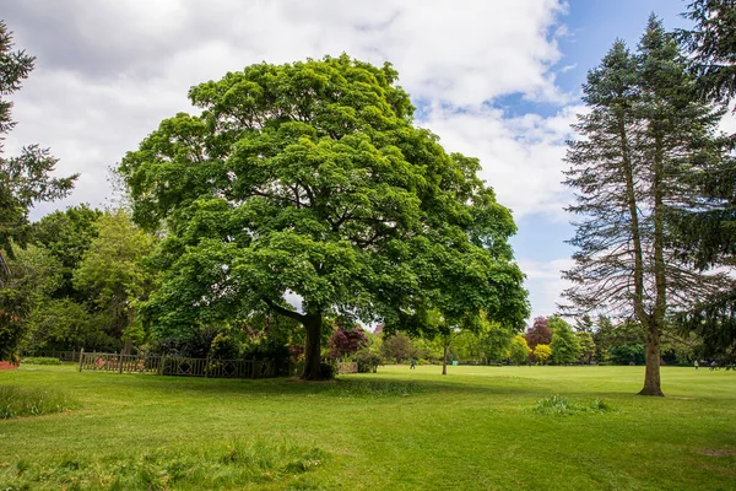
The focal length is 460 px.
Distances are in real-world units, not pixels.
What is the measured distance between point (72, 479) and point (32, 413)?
684cm

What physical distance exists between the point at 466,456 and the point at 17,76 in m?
13.4

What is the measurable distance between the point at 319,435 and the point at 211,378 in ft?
57.2

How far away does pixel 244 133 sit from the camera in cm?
1927

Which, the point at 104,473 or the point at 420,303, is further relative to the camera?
the point at 420,303

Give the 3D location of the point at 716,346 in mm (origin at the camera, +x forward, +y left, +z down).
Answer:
(9367, -7111, 2062)

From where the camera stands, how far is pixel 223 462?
645 centimetres

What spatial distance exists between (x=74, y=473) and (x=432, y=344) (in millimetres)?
43167

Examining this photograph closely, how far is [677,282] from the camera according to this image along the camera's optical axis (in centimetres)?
1891

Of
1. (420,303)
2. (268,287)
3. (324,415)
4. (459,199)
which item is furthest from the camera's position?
(459,199)

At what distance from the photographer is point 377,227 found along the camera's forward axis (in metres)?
20.2

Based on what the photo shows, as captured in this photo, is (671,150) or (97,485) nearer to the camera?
(97,485)

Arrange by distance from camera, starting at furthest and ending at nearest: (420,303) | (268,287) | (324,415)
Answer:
(420,303)
(268,287)
(324,415)

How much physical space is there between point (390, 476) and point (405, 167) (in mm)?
13595

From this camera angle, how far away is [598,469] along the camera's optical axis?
6887 mm

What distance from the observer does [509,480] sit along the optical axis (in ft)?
20.5

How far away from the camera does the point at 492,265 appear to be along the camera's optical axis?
60.7 ft

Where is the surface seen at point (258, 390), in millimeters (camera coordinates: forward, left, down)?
(17922, 4280, 5667)

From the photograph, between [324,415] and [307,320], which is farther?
[307,320]

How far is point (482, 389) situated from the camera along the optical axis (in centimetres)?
2052

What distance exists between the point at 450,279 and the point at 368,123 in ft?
24.6

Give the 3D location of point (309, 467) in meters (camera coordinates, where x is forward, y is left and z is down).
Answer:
(6.47, 0.82, 3.12)

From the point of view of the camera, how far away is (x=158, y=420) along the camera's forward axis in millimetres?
10141
